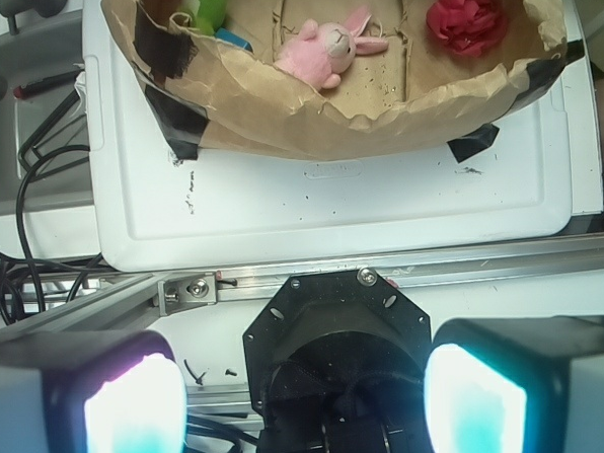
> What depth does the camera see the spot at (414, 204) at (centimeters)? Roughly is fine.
28 cm from the camera.
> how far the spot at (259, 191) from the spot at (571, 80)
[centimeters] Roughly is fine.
I'd say 29 cm.
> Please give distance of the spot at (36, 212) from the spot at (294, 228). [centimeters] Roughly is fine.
Somewhere around 25 cm.
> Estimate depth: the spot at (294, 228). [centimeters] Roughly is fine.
28 cm from the camera.
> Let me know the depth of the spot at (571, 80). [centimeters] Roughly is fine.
It's roughly 28 cm from the lens.
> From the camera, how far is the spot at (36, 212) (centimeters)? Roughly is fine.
Roughly 30 cm.
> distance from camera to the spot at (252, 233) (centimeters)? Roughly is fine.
Maybe 28 cm.
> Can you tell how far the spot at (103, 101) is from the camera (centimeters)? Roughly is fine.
27 cm or so.
